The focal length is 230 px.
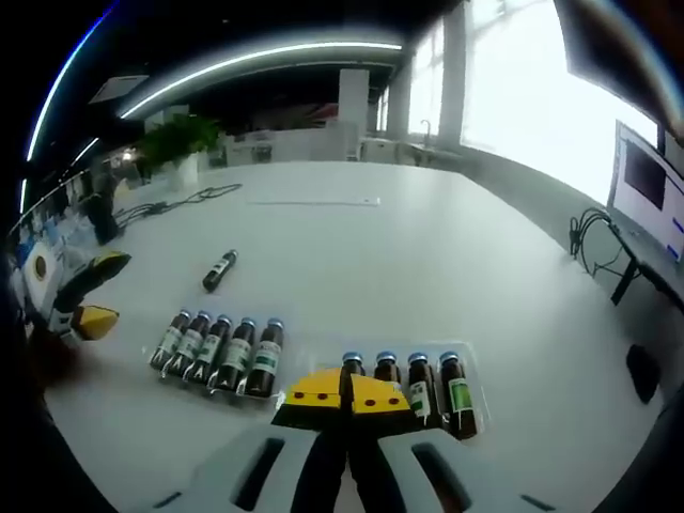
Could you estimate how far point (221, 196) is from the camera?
0.536m

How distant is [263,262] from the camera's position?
0.275 metres

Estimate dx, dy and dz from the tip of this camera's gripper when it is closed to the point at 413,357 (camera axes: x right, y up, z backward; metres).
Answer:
(0.033, -0.016, -0.028)

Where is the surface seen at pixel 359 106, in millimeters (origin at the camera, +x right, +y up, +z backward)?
(121, 3200, -3818)

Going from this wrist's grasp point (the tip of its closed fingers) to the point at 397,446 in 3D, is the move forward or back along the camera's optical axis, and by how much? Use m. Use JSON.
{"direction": "back", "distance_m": 0.078}

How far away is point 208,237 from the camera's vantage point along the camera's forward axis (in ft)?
1.079

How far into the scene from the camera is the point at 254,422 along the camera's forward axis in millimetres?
115

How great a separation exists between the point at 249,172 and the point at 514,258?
0.927m

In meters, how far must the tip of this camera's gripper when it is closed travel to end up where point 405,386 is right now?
0.051

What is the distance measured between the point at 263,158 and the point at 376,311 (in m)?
3.871

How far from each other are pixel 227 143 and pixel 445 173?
158.27 inches

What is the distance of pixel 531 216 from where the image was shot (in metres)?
0.887

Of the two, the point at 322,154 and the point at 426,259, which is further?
the point at 322,154

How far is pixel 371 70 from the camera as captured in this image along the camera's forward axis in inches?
135.26

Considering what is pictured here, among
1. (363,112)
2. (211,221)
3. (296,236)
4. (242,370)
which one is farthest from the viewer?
(363,112)

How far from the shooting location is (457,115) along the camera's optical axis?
1.574 meters

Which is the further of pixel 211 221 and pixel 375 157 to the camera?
pixel 375 157

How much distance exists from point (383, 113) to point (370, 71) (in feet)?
3.531

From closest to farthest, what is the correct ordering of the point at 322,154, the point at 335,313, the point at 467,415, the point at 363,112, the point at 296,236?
1. the point at 467,415
2. the point at 335,313
3. the point at 296,236
4. the point at 322,154
5. the point at 363,112

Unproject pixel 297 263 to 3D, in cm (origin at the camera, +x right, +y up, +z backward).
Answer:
(-7.0, -0.1, -27.7)

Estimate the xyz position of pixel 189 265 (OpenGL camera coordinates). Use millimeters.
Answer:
(-233, -4, -261)

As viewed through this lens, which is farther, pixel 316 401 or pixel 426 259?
pixel 426 259

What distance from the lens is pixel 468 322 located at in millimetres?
202

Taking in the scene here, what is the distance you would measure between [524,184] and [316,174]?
108.1 cm

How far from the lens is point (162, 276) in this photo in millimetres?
236

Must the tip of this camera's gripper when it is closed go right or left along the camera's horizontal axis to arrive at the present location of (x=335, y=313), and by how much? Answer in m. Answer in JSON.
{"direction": "left", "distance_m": 0.029}

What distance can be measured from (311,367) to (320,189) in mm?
480
